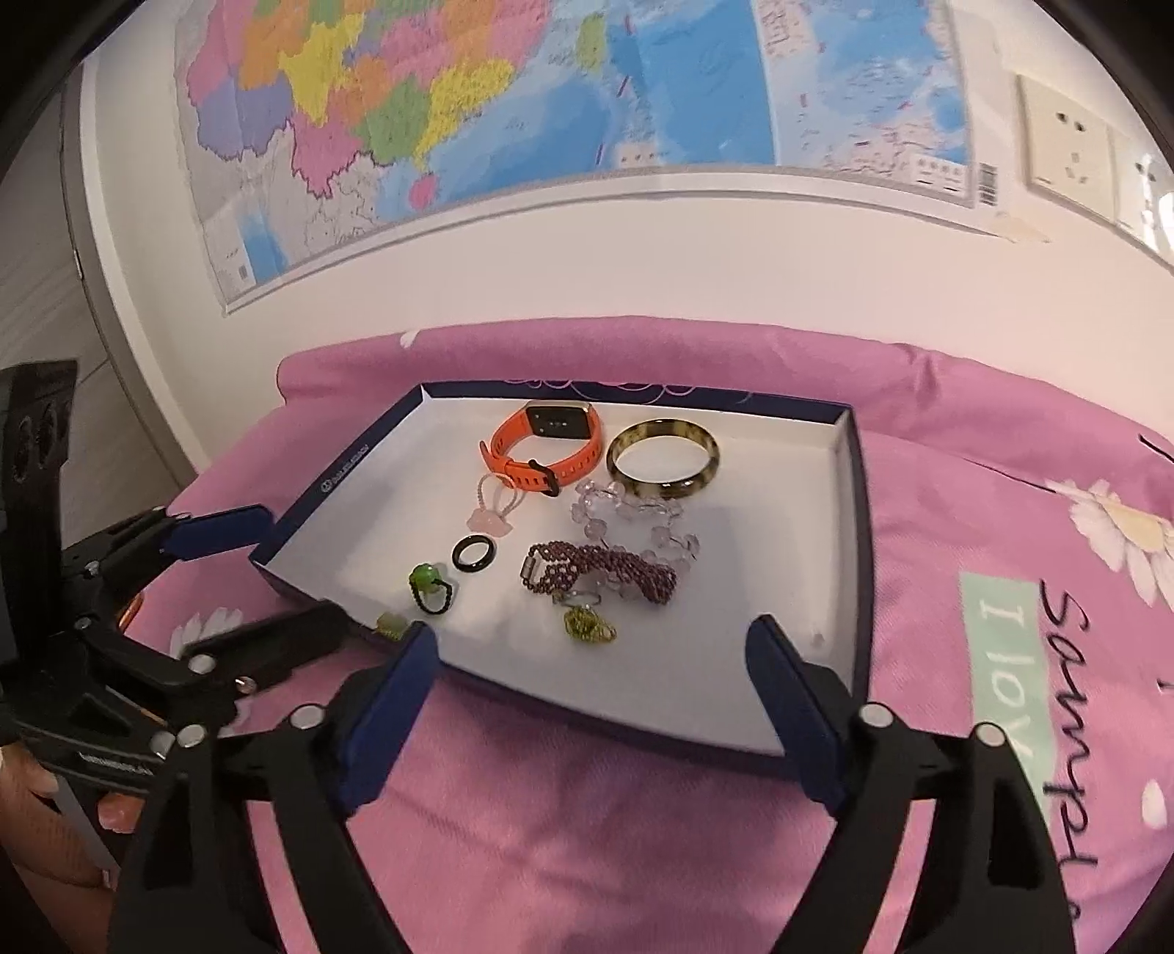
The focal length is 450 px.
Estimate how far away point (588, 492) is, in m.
0.231
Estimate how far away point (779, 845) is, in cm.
10.5
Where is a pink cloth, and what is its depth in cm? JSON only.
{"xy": [519, 833], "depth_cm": 12.3}
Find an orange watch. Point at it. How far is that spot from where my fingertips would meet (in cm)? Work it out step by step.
Where the fingertips would meet: at (593, 632), depth ≈ 12.9 cm
Orange watch: at (544, 419), depth ≈ 27.3 cm
Forward = object depth - fingertip depth = 27.3 - 12.9 = 14.4 cm
Right of the fingertips ≈ -2.9 cm
Down from the fingertips ≈ -9.1 cm
Distance = sqrt(forward^2 + right^2 + down^2) = sqrt(14.4^2 + (-2.9)^2 + (-9.1)^2) = 17.3 cm
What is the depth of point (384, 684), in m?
0.078
